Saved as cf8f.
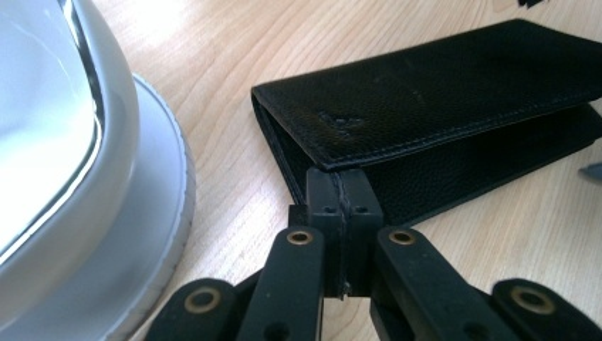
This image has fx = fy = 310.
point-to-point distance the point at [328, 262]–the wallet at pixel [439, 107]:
8cm.
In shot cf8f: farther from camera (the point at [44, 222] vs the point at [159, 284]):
The point at [159, 284].
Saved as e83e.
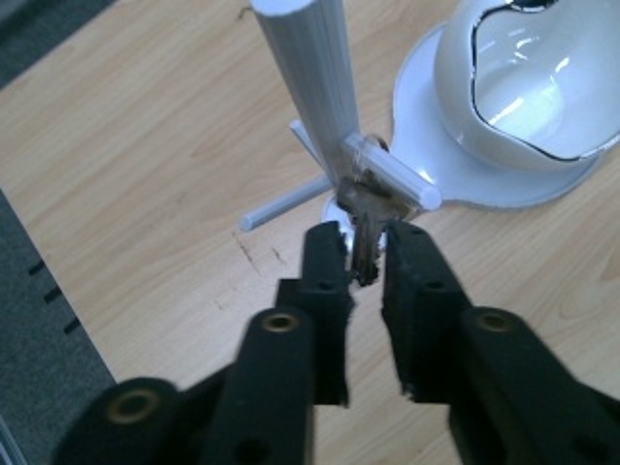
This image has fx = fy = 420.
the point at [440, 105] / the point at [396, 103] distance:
7cm.
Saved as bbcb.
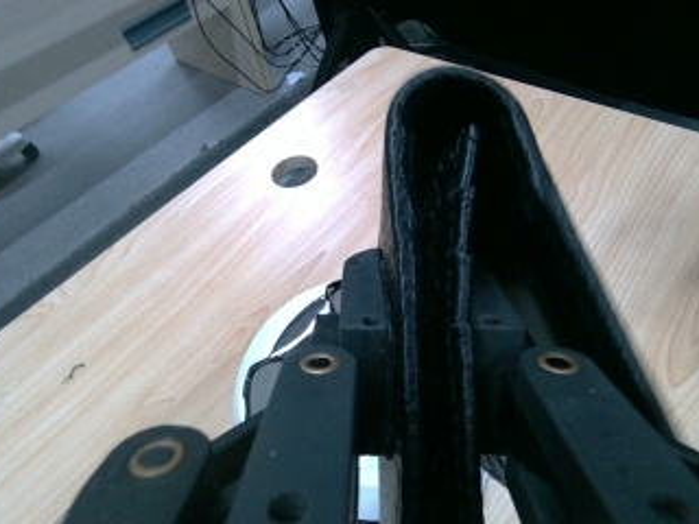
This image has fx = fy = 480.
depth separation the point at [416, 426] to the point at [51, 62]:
108cm.
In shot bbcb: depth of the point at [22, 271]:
131cm.
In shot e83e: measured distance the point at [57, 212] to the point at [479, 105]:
37cm.
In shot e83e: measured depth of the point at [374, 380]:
32cm.
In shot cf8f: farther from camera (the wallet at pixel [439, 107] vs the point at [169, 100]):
The point at [169, 100].
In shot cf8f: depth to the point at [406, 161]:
16cm.
